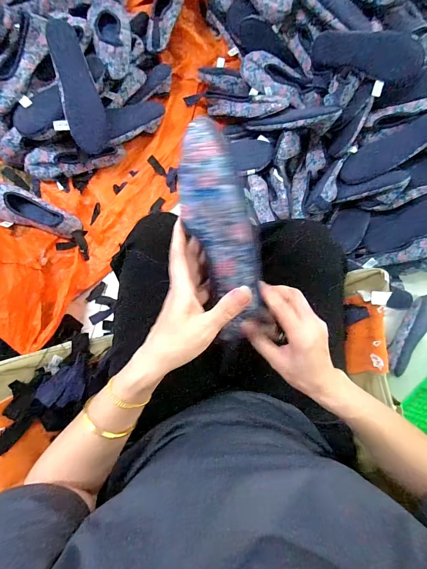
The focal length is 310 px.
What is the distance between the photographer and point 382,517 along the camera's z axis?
24.0cm

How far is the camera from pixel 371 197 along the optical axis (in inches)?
32.18

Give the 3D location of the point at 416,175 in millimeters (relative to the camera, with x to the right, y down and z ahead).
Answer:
(513, -276, 771)

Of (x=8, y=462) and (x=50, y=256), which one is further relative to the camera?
(x=50, y=256)

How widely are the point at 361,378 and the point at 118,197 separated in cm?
73.2

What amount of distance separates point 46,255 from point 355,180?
0.852 metres

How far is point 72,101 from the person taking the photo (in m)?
0.739

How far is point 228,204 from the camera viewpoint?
0.266 meters

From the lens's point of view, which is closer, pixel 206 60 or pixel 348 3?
pixel 348 3

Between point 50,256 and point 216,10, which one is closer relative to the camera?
point 50,256

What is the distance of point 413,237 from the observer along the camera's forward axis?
791 millimetres

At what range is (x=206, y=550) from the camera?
8.19 inches

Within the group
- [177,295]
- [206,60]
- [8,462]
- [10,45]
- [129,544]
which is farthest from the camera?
[206,60]

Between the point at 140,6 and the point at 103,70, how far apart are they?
42.3 centimetres

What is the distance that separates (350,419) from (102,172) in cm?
86.3

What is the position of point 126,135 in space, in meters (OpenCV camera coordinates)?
(-0.243, -0.415, 0.848)

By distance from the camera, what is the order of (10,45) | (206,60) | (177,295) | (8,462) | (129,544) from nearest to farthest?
(129,544) < (177,295) < (8,462) < (10,45) < (206,60)

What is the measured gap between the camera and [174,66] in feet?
3.223

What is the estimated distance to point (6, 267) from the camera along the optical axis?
68.1 cm

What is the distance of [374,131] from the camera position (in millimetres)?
876

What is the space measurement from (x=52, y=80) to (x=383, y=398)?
3.202 feet

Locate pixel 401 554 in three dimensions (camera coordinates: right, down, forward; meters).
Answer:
(0.128, 0.185, 0.209)

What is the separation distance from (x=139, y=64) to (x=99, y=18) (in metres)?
0.137
